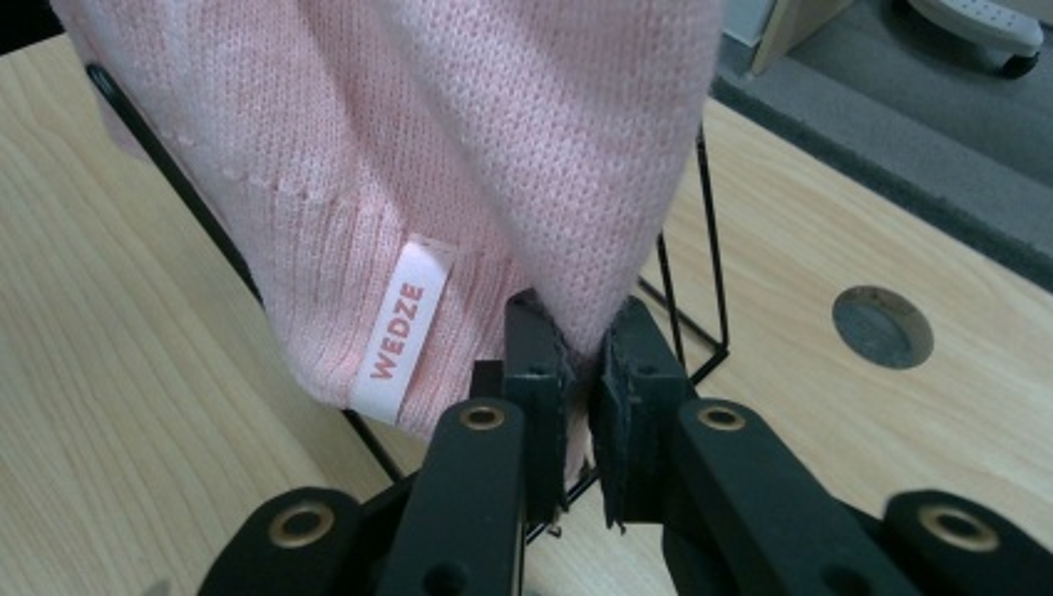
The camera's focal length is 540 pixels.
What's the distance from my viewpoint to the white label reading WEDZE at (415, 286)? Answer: 12.4 cm.
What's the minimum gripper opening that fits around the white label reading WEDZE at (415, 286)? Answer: 1.2 cm.
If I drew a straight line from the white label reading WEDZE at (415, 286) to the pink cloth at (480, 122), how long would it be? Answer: 5.2 cm.
